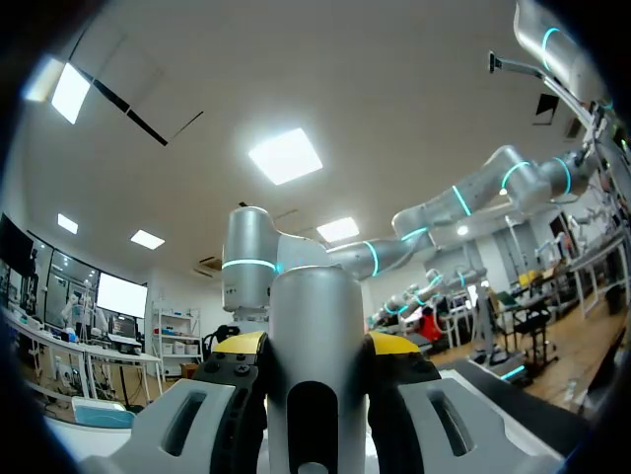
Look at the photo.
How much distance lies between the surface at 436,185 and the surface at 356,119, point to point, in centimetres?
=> 169.6 cm
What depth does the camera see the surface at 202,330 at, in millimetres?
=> 4363 mm
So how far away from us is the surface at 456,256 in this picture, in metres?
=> 4.531 m
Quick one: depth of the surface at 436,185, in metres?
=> 2.661 m
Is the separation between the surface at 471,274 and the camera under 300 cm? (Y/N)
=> Y
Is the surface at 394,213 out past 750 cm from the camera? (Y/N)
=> N
